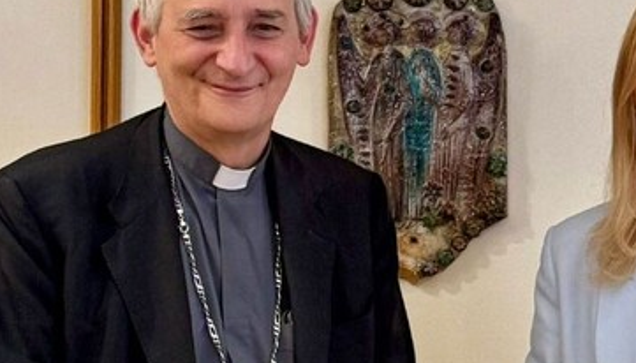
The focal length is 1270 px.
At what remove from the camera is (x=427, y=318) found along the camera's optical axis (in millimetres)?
2629

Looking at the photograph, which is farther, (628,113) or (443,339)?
(443,339)

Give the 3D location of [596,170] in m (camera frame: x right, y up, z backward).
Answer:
(0.58, 0.02, -2.61)

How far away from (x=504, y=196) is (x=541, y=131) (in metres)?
0.16

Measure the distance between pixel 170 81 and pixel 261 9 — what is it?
168mm

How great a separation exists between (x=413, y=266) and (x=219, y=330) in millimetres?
832

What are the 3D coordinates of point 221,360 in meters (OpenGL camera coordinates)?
(-0.14, -0.25, -1.82)

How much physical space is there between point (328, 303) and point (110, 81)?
908 mm

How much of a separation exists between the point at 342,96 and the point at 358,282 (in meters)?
0.71

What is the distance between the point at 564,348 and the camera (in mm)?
1984

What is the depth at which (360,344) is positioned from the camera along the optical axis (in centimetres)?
195

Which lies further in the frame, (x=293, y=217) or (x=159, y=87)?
(x=159, y=87)

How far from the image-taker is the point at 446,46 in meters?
2.59

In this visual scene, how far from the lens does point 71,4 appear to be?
2.64m

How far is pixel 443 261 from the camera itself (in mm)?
2594

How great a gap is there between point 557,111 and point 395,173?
1.18 feet

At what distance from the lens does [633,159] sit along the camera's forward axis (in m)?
2.01

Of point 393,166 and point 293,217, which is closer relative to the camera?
point 293,217

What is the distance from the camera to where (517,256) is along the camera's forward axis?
8.60ft

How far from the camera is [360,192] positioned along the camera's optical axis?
2.06 m

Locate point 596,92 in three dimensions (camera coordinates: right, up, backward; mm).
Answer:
(576, 185, -2607)
